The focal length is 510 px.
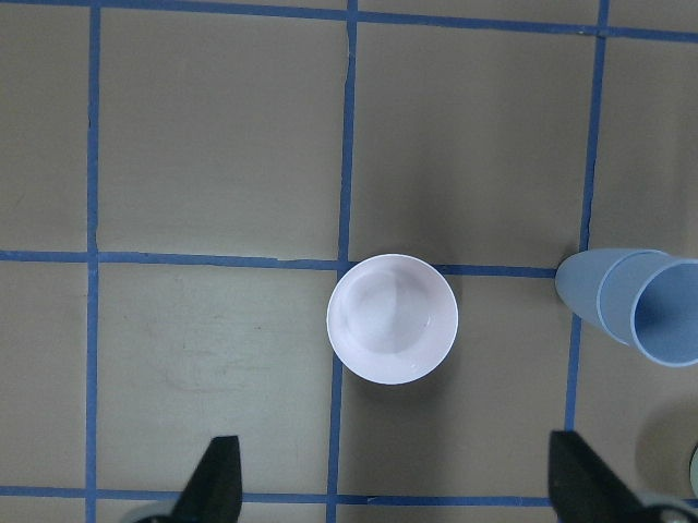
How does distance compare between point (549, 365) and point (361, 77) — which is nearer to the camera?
point (361, 77)

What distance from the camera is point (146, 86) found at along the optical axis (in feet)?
1.514

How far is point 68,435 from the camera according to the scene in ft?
1.651

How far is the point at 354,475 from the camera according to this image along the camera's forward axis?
0.520 m

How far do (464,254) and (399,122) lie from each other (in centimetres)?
14.0

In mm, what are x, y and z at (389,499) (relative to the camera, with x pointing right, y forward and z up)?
(32, 517, -243)

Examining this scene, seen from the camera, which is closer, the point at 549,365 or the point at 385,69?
the point at 385,69

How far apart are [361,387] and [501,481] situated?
17.9cm

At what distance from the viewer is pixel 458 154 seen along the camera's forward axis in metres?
0.480

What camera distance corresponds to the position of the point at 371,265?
1.578ft

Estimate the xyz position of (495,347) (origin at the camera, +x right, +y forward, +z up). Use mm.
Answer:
(137, 509, -87)

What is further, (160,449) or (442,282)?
(160,449)

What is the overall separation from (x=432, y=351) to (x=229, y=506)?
36.4 centimetres

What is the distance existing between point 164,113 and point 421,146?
238 mm

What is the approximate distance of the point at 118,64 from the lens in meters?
0.458

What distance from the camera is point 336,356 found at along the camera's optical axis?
0.503 m

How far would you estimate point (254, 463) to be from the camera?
510mm

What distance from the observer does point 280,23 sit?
1.501 ft

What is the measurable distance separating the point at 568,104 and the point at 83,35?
44.5 cm

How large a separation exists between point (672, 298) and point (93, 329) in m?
0.522

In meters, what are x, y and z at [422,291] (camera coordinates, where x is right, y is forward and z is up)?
(0.061, 0.487, -0.030)
